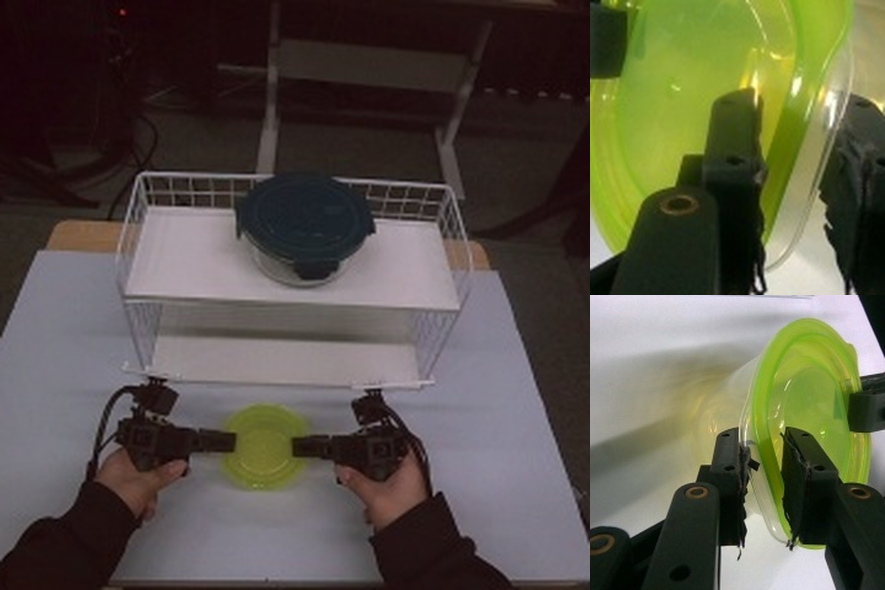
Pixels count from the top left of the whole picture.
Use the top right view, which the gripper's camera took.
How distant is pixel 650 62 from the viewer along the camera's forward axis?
6.30 inches

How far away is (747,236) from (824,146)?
2.8cm

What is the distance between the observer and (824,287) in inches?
6.23

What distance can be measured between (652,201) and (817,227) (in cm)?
10.0

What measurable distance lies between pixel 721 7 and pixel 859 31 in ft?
0.199

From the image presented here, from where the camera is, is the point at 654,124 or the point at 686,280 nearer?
the point at 686,280

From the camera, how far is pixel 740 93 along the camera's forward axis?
0.115m

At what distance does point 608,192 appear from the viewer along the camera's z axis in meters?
0.172

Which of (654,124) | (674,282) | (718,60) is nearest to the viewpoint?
(674,282)

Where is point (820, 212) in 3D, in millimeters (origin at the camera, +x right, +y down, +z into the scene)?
(28, 22, 165)

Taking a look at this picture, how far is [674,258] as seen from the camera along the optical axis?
6.2 cm

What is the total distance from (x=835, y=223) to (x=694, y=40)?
0.258 feet

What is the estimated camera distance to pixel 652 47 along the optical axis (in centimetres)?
15.8

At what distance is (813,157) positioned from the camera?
99mm

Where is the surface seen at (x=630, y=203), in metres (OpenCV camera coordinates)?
(-0.037, 0.019, 0.168)

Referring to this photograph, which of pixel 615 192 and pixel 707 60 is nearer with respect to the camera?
pixel 707 60

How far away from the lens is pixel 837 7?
93mm

